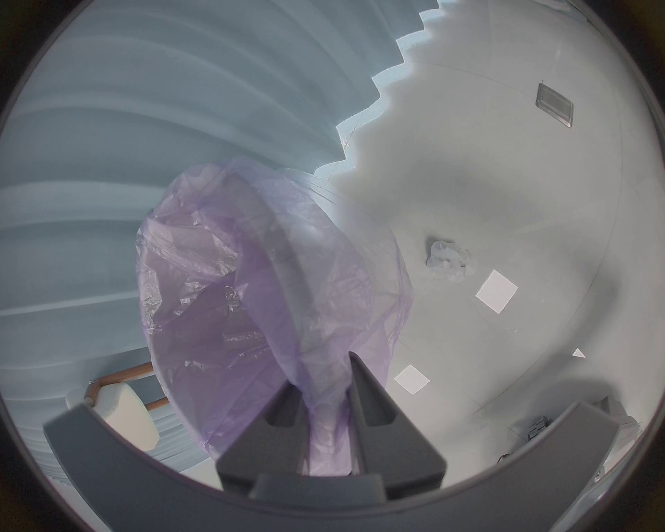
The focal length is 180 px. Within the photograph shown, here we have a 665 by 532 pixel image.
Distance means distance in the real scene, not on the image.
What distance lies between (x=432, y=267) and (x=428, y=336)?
0.655 feet

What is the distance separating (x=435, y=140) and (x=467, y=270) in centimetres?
34.5

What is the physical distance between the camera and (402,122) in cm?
40.9

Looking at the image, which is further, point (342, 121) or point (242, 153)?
point (342, 121)

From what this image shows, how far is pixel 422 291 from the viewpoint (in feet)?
1.453

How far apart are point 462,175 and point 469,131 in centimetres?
13.0

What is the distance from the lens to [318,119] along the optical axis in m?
0.385

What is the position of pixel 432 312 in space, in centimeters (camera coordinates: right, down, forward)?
(26.7, 12.3, 43.2)

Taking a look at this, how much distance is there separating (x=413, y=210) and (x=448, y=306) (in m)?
0.266

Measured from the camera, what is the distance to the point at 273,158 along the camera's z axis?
1.345 ft

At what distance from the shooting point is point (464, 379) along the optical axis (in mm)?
383

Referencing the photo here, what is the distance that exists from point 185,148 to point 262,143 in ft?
0.571

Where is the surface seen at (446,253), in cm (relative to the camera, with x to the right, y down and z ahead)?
(23.1, -2.6, 32.4)

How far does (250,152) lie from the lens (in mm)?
357

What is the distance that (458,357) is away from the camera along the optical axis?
0.396 metres

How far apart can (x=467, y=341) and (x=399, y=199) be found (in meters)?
0.423

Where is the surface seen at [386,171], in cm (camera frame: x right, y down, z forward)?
(15.2, -26.7, 46.1)

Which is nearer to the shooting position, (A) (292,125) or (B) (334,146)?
(A) (292,125)

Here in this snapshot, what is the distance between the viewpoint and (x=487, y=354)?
0.350 m

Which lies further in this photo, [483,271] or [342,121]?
[342,121]

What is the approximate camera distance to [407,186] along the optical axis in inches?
17.02
